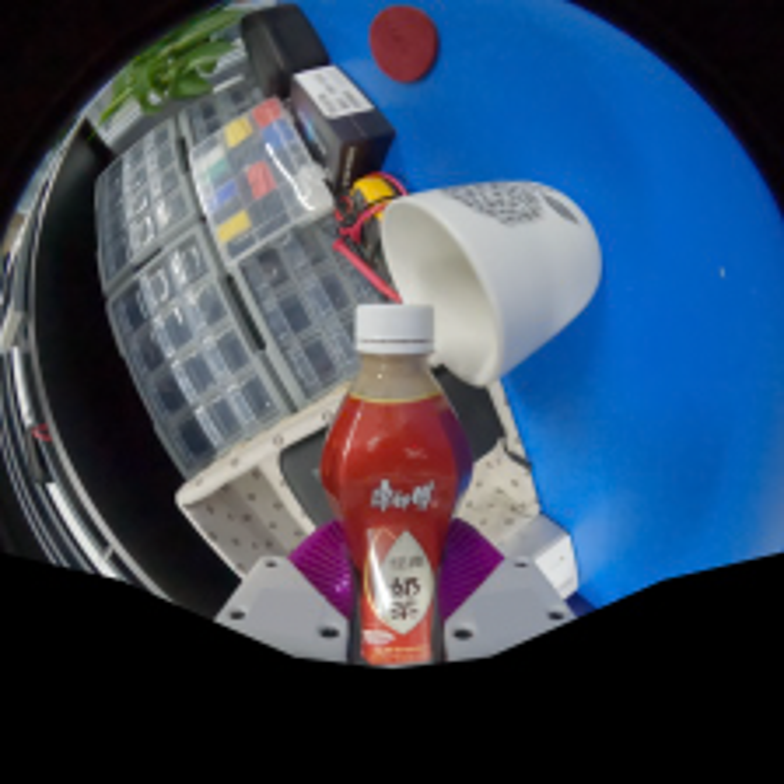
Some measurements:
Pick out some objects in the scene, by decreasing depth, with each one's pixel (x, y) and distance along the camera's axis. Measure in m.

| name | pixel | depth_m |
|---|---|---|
| clear plastic organizer box | [302, 299] | 0.327 |
| clear plastic organizer box | [190, 355] | 0.302 |
| red cable | [369, 274] | 0.293 |
| clear plastic organizer box | [257, 180] | 0.239 |
| red cable | [365, 215] | 0.236 |
| white cup | [502, 267] | 0.087 |

